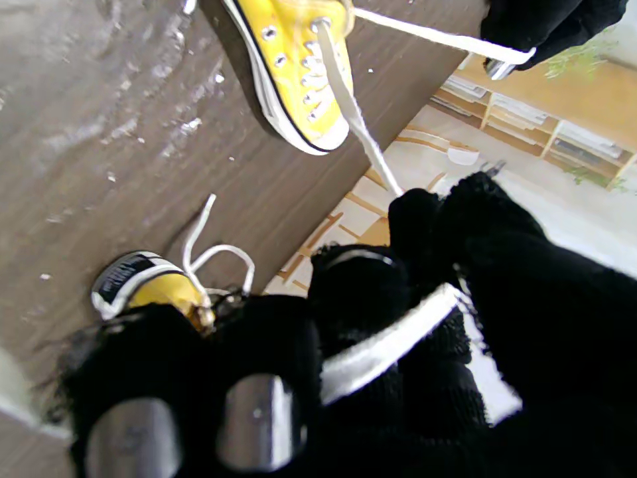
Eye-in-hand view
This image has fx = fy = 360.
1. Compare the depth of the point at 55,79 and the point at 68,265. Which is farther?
The point at 68,265 lies farther out.
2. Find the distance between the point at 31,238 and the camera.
Approximately 20.3 cm.
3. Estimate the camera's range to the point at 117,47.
The depth is 18.6 cm.
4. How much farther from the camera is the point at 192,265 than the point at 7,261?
Roughly 15.6 cm farther from the camera.
